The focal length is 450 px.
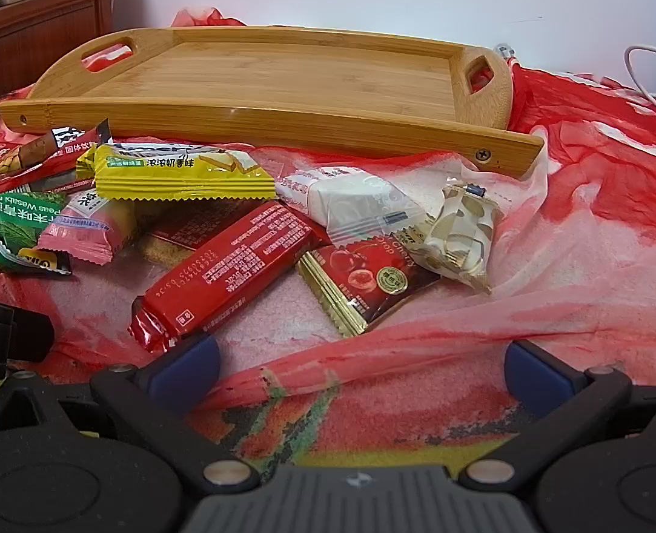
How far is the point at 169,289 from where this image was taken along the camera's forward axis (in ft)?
0.523

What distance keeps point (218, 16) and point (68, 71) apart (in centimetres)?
40.6

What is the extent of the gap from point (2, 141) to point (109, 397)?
315mm

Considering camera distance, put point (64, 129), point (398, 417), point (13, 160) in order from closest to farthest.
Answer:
point (398, 417) → point (13, 160) → point (64, 129)

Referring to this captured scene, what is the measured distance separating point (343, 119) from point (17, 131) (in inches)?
10.26

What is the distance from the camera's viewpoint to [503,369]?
0.483 feet

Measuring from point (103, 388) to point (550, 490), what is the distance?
0.079 metres

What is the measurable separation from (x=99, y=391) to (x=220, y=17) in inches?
28.35

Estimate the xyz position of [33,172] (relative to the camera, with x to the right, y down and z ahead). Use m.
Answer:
(-0.163, -0.048, 0.206)

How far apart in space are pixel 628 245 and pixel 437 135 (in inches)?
4.60

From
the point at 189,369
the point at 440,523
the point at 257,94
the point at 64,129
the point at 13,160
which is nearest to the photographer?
the point at 440,523

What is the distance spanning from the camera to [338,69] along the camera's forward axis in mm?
361

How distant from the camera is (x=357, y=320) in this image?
6.25 inches

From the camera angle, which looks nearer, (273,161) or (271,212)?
(271,212)

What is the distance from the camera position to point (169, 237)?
0.621 ft

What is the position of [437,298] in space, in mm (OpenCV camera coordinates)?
(41, 12, 166)

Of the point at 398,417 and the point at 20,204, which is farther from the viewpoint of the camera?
the point at 20,204

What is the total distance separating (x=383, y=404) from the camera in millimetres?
141

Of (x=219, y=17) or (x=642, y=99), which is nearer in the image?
(x=642, y=99)

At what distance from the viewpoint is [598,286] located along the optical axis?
0.561 feet

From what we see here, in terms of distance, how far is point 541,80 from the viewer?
44.4 cm

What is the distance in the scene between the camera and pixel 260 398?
0.142 m

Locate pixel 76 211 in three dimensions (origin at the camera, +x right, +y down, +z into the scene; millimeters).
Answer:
(-109, -22, 172)
